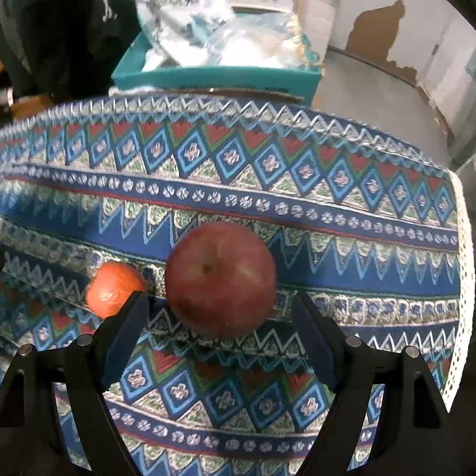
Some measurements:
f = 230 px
line length the large red apple at x=221, y=279 to the patterned tablecloth at x=303, y=176 ... 132 millimetres
the patterned tablecloth at x=303, y=176 camera depth ... 193 millimetres
the large red apple at x=221, y=279 grasp width ... 66 millimetres
